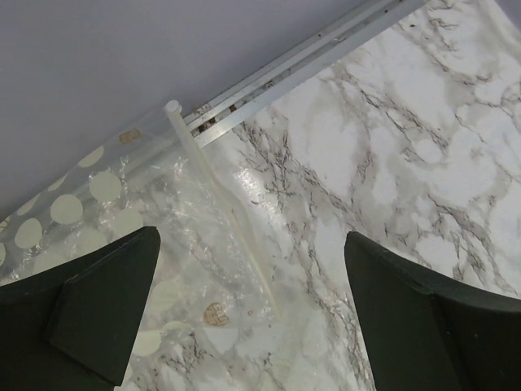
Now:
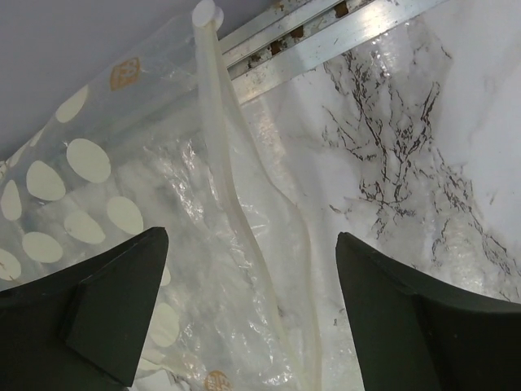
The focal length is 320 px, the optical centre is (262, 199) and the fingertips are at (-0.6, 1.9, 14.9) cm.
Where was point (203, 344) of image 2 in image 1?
[199, 293]
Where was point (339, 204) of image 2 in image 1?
[256, 199]
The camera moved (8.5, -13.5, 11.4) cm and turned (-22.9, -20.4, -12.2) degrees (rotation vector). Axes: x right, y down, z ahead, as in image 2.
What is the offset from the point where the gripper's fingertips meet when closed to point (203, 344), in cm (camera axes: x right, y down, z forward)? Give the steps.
Match in image 1: (199, 293)
Lens distortion: small
With the camera's turn undone = (199, 293) rotated by (22.9, 20.4, 12.2) degrees = (311, 159)
Parallax in y = 159 - 344 = -185 px
Pixels from centre = 159 - 199 = -40 px
Depth = (focal length * move down - pixels from centre * move ahead) / parallax = (320 * (-13.5) - (-40) * 11.4) / (-185) = (-4320 - (-456)) / (-185) = -3864 / (-185) = 20.9 cm
Right of the camera = (x - centre x) * depth / focal length = (203 - 262) * 20.9 / 320 = -3.9 cm
Down from the camera = (y - centre y) * depth / focal length = (344 - 199) * 20.9 / 320 = 9.5 cm
From the fingertips = (right, down, depth) - fingertips = (-3.9, 9.5, 20.9) - (-0.6, 1.9, 14.9) = (-3.3, 7.6, 6.0) cm
Between the fingers? no
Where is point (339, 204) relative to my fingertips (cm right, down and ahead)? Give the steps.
Match in image 1: (256, 199)
Lens distortion: small
With the camera's turn undone = (256, 199) rotated by (22.9, 20.4, 12.2) degrees = (395, 71)
Parallax in y = 71 - 204 = -133 px
Pixels from centre = 71 - 199 = -128 px
Depth = (focal length * move down - pixels from centre * move ahead) / parallax = (320 * (-13.5) - (-128) * 11.4) / (-133) = (-4320 - (-1459.2)) / (-133) = -2860.8 / (-133) = 21.5 cm
Right of the camera = (x - centre x) * depth / focal length = (339 - 262) * 21.5 / 320 = 5.2 cm
Down from the camera = (y - centre y) * depth / focal length = (204 - 199) * 21.5 / 320 = 0.3 cm
From the fingertips = (right, down, depth) - fingertips = (5.2, 0.3, 21.5) - (-0.6, 1.9, 14.9) = (5.8, -1.6, 6.6) cm
Between the fingers? no
